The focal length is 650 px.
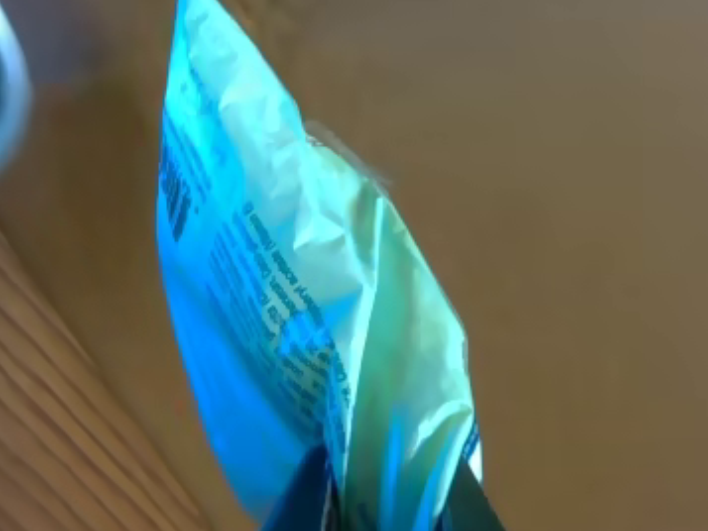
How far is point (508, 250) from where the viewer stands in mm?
229

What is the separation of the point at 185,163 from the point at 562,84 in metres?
0.13

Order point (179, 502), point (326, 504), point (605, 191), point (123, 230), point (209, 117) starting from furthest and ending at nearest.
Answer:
point (179, 502) → point (123, 230) → point (605, 191) → point (209, 117) → point (326, 504)

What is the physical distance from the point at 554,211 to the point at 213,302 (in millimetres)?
147

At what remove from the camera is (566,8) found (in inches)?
7.07

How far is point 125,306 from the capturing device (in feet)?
0.89

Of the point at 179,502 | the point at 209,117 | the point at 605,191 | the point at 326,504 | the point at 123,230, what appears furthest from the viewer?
the point at 179,502

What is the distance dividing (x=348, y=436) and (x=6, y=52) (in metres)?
0.12

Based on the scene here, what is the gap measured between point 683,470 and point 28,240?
288 millimetres

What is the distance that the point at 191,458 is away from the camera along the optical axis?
325 mm

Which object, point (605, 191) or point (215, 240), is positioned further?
point (605, 191)

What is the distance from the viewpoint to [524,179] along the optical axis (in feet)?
0.70

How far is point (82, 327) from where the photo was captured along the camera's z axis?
0.28 meters

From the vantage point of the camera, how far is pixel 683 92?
18.8 centimetres

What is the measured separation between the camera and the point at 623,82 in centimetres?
18.9

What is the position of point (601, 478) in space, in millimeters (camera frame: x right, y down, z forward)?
(111, 95, 285)

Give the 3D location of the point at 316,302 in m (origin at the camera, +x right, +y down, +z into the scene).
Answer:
(-0.005, 0.005, 0.092)

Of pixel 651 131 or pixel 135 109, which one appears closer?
pixel 651 131

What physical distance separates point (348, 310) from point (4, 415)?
0.20m

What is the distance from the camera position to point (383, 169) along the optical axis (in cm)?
21.9

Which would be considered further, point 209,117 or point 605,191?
point 605,191

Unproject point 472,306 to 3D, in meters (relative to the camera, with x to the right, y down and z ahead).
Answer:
(0.046, 0.015, 0.245)

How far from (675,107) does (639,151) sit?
17 mm
